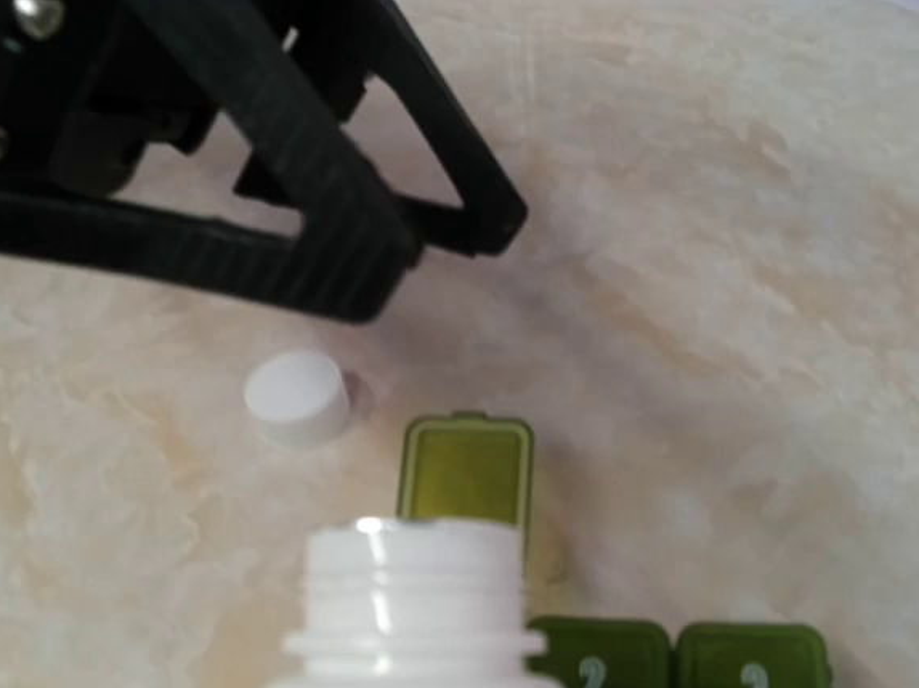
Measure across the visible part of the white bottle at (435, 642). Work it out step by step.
Actual span ≈ 2.6 cm
Endpoints: (286, 642), (542, 642)
Span in the image = 542 − 286 = 256 px
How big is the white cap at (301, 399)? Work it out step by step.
Actual span ≈ 2.7 cm
Endpoints: (250, 413), (344, 388)
Span in the image = √((344 − 250)² + (413 − 388)²) = 97 px
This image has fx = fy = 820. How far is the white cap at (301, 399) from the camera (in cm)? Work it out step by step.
Distance = focal length × actual span / span in the image = 820 × 2.7 / 97 = 22.8 cm
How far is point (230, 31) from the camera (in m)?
0.100
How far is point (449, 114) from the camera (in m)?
0.198
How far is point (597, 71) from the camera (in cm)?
38.2
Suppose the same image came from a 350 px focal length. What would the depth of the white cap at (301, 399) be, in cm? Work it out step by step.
Distance = focal length × actual span / span in the image = 350 × 2.7 / 97 = 9.7 cm
